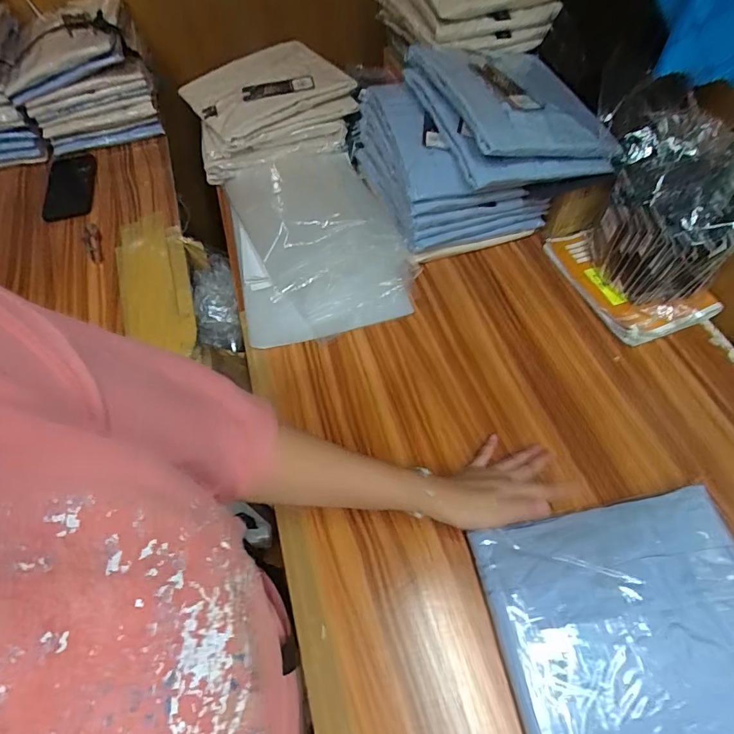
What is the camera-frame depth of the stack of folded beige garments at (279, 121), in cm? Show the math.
Edges: (200, 135), (356, 83)
Real span across the line of sight ≈ 29.8 cm
Span in the image = √((356 − 200)² + (135 − 83)²) = 164 px
Focal length ≈ 450 px
Depth = focal length × real span ÷ span in the image = 450 × 29.8 ÷ 164 = 81.8 cm
